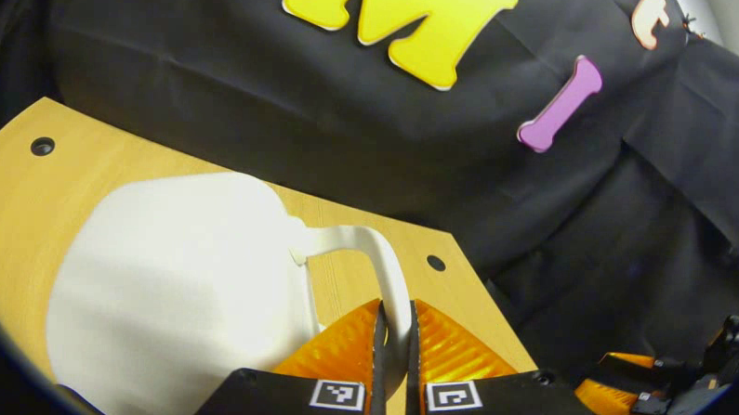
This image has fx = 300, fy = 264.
more remote of the point at x=193, y=81 and the point at x=395, y=195 ... the point at x=395, y=195
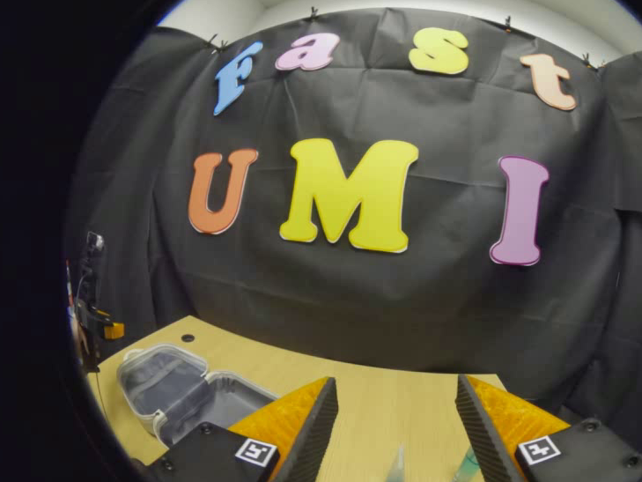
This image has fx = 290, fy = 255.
more remote of the green-blue cylindrical bottle near x=465, y=468 and the point at x=465, y=293 ... the point at x=465, y=293
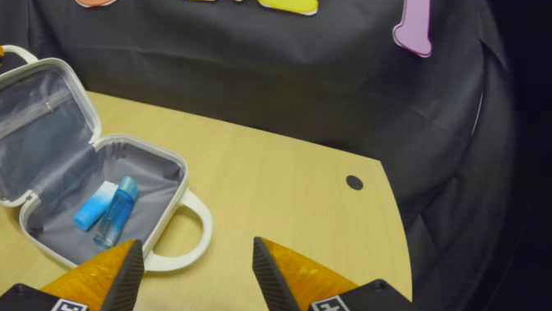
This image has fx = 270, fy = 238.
more remote of the point at x=349, y=140 and the wooden table near x=296, y=197 ... the point at x=349, y=140
